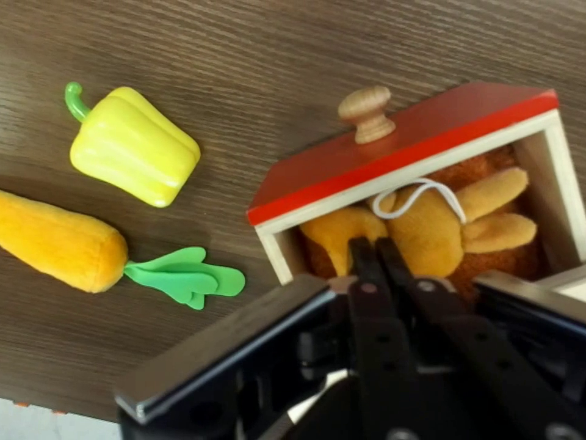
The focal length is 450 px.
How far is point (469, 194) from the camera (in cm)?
17.7
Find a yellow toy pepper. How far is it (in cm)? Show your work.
Position in the image: (136, 146)
Edges: (71, 114), (192, 170)
Size in the image = √((192 - 71)² + (170 - 114)²) = 133 px
True size ≈ 6.8 cm
Depth = focal length · true size / size in the image = 450 · 6.8 / 133 = 23.0 cm
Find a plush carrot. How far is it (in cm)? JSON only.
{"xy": [45, 239], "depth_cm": 25.9}
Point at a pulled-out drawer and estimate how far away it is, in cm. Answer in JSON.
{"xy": [417, 137], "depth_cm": 17.2}
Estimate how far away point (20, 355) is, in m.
0.33
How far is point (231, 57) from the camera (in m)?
0.24
